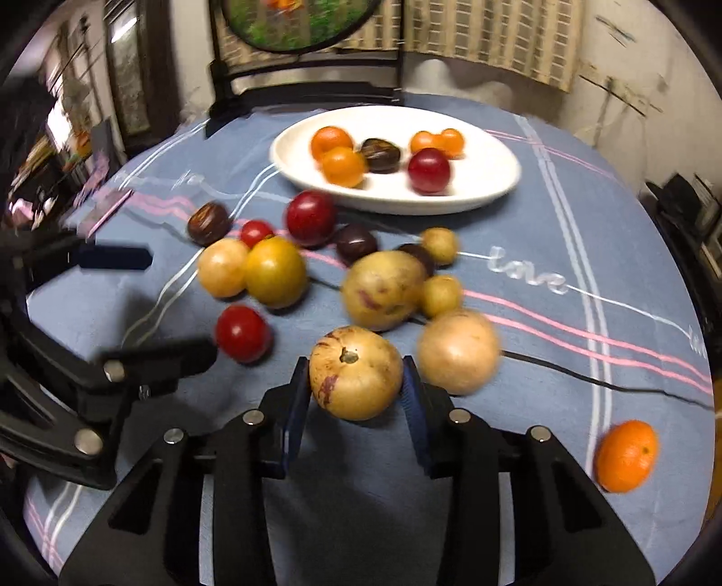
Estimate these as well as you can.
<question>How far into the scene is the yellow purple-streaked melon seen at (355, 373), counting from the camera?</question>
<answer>Depth: 10.1 cm.</answer>
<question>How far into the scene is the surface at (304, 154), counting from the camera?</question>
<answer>Depth: 27.7 cm.</answer>
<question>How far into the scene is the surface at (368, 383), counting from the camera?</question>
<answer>Depth: 9.9 cm.</answer>
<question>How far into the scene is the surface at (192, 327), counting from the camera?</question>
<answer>Depth: 15.9 cm.</answer>
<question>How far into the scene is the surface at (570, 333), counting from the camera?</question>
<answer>Depth: 14.3 cm.</answer>
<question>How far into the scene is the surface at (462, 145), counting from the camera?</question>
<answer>Depth: 26.1 cm.</answer>
